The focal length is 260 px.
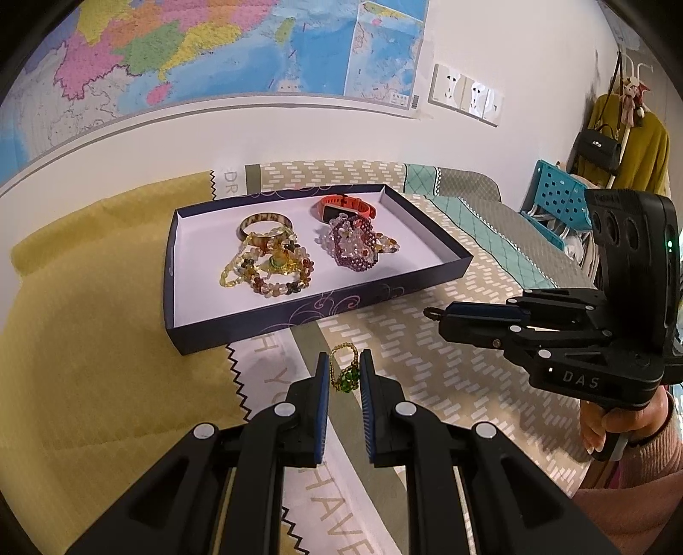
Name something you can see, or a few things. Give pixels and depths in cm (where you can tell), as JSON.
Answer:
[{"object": "orange watch band", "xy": [345, 208]}, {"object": "dark blue tray", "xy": [324, 303], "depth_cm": 19.8}, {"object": "brown mottled bangle", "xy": [265, 222]}, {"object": "green stone", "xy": [345, 372]}]

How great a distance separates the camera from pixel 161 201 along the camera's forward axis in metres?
0.29

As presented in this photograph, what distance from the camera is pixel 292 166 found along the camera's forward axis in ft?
1.18

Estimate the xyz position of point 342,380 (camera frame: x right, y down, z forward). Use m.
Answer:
(0.000, 0.041, 0.121)

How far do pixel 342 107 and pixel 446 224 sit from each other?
251 millimetres

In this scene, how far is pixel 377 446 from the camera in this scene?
6.8 centimetres

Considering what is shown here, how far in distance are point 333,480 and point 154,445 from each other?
0.12 metres

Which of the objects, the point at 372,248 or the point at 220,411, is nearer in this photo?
the point at 220,411

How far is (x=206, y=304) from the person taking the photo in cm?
20.2

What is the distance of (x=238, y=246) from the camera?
0.26 m

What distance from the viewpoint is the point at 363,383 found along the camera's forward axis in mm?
98

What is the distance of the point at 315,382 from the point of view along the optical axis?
9.5 cm

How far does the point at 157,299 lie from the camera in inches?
7.83

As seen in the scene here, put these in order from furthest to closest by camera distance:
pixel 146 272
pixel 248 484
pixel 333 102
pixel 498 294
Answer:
pixel 333 102, pixel 498 294, pixel 146 272, pixel 248 484

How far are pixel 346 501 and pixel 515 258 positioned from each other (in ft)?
1.28

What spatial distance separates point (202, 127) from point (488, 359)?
1.456 ft

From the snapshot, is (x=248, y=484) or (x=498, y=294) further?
(x=498, y=294)

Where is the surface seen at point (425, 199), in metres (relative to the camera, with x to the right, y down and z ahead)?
(0.146, -0.166, 0.420)
